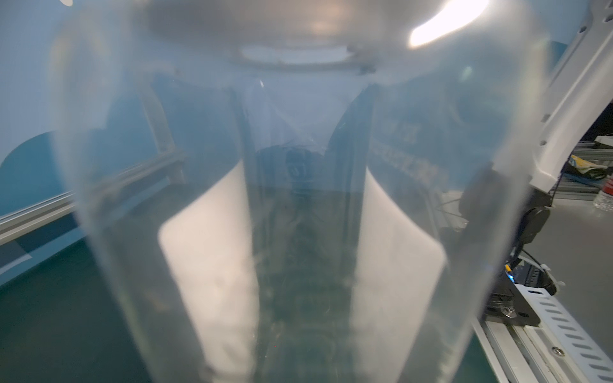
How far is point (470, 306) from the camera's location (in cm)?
28.3

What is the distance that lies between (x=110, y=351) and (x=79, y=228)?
0.32m

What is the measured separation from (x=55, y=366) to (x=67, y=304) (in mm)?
90

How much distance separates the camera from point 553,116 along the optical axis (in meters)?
0.25

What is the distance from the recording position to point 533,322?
0.27 meters

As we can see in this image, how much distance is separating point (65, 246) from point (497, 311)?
27.81 inches

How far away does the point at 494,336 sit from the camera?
0.26 m

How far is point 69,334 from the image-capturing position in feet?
0.85

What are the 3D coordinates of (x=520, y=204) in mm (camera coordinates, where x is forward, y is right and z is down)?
(269, 272, -4)

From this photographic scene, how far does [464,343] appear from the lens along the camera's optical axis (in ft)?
0.83

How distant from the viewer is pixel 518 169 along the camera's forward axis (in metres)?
0.27

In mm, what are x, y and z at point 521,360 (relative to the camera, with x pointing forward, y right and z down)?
(239, 245, 160)

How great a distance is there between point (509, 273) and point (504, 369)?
131 millimetres

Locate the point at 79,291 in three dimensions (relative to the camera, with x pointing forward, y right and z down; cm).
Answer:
(31.1, -32.5, 11.3)

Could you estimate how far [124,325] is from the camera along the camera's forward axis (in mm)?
269

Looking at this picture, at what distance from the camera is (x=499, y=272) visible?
306mm

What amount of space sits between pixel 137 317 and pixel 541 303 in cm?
53.7

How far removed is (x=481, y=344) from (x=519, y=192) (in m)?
0.18
